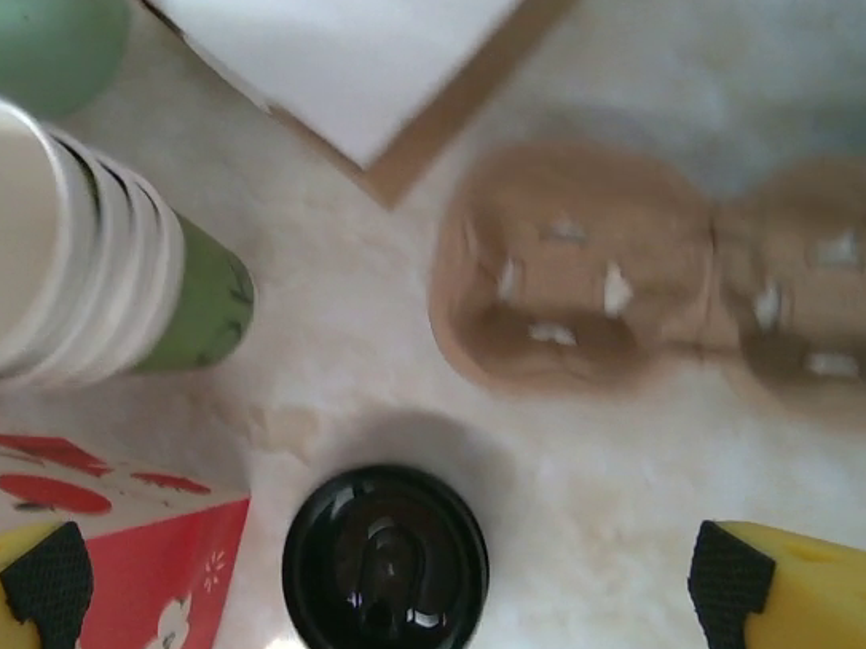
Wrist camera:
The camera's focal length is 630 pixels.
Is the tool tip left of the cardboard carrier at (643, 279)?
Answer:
Yes.
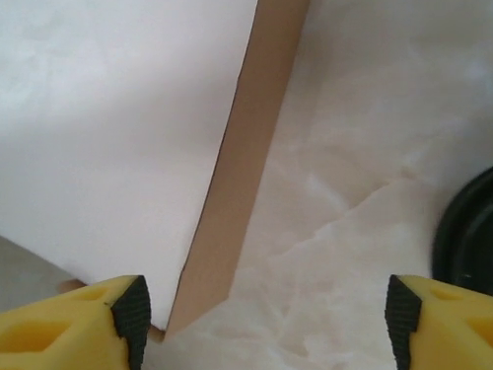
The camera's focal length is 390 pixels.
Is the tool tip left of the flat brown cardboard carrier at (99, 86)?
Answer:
No.
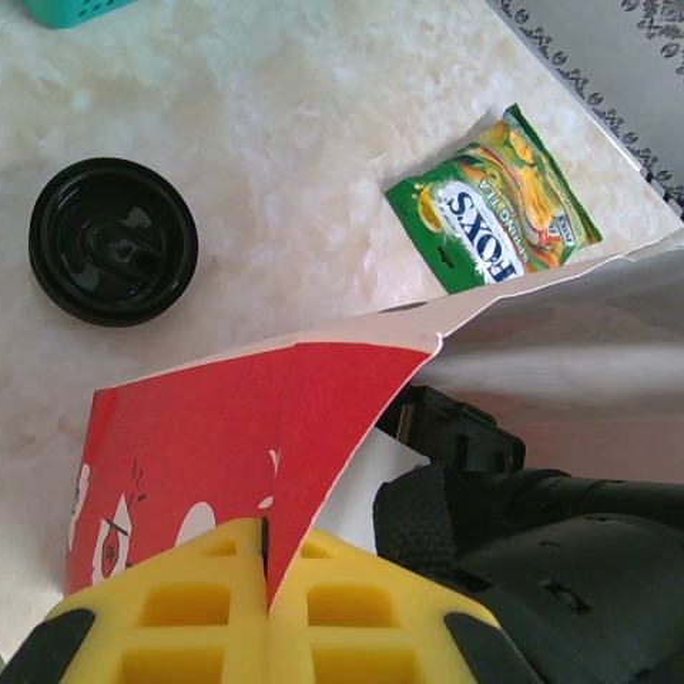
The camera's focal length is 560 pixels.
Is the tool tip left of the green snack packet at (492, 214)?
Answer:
Yes.
